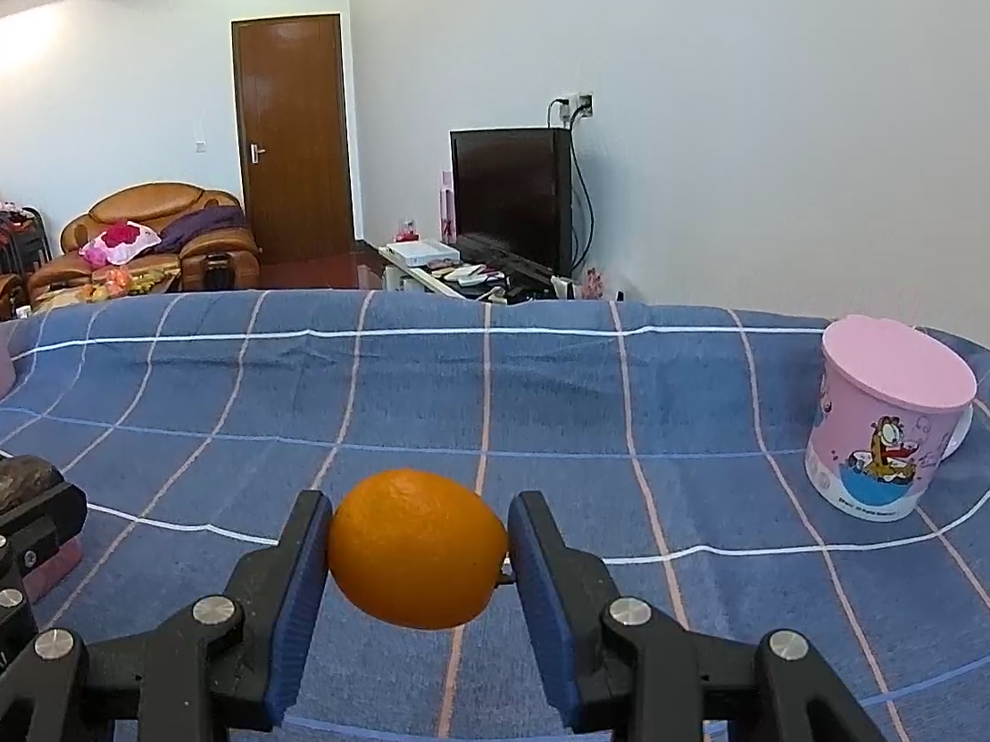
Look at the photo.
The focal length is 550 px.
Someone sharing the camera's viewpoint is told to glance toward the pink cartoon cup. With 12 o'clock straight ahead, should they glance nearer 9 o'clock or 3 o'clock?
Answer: 3 o'clock
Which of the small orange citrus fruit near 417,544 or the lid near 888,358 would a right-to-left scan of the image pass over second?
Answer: the small orange citrus fruit
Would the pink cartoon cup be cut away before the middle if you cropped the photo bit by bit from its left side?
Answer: no
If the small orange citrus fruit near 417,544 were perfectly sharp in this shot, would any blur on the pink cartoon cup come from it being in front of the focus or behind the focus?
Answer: behind the focus
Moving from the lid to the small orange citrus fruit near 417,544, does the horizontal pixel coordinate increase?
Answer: no
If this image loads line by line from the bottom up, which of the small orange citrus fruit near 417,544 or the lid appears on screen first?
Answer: the small orange citrus fruit
